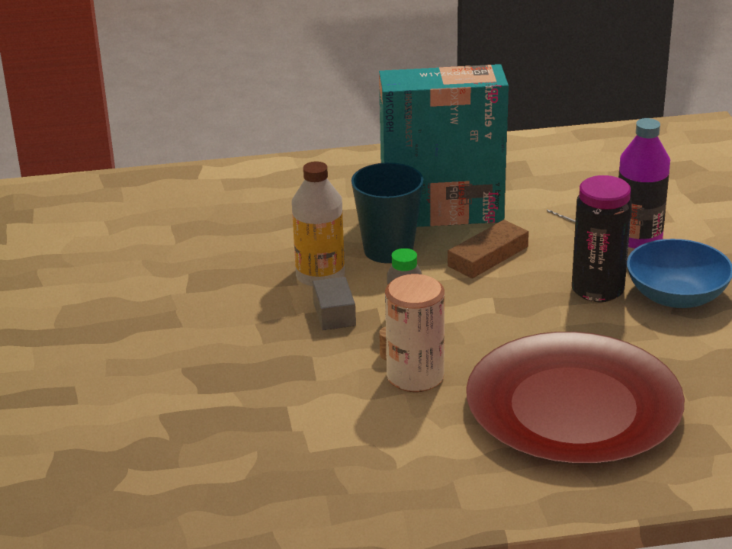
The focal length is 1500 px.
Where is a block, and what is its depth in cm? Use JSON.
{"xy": [334, 303], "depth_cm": 179.3}
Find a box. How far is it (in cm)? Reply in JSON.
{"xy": [449, 139], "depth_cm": 193.5}
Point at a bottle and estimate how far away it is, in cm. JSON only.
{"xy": [646, 182], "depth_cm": 189.1}
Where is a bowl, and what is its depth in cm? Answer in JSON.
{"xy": [679, 272], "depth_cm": 188.0}
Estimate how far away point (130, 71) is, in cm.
441.8
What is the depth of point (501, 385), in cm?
168.8
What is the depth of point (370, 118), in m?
4.119
